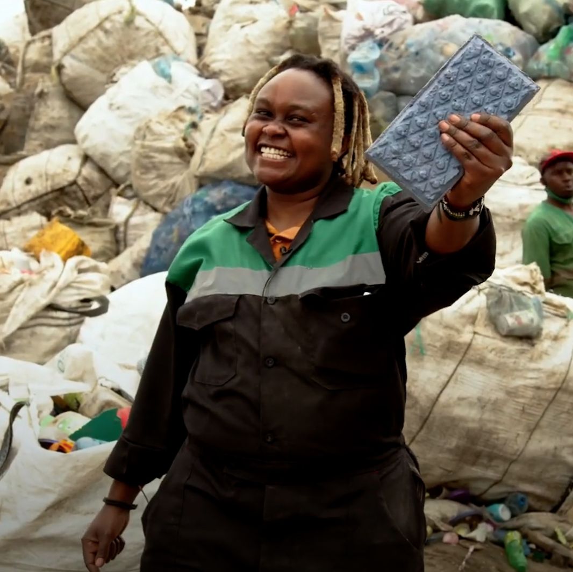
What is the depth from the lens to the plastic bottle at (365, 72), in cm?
377.5
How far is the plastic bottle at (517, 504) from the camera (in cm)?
262.7
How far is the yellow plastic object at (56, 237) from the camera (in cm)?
374.0
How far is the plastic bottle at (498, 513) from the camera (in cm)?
261.5
